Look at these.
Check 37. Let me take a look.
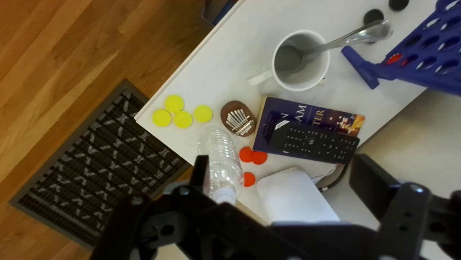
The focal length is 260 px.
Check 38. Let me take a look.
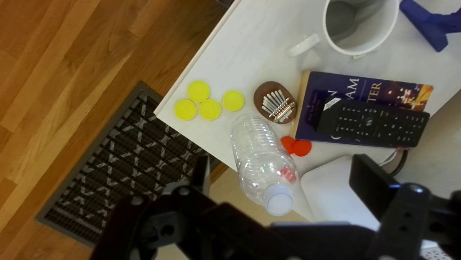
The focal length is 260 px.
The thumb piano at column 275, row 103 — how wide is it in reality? 5.1 cm.
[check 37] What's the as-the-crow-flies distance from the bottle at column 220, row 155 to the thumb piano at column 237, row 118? 10.9 cm.
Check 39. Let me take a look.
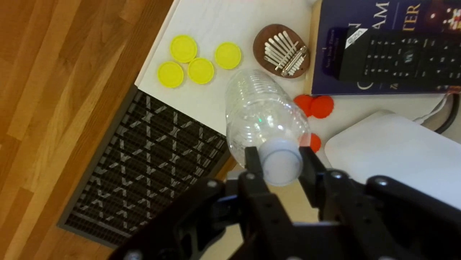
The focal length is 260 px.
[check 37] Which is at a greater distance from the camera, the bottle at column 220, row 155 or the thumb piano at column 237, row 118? The thumb piano.
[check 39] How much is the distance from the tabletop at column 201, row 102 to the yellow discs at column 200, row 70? 4.1 cm.
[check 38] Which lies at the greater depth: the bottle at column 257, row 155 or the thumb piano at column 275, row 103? The thumb piano.
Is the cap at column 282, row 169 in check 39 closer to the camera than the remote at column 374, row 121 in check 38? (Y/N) Y.
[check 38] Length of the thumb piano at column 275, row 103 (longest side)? 7.3 cm.
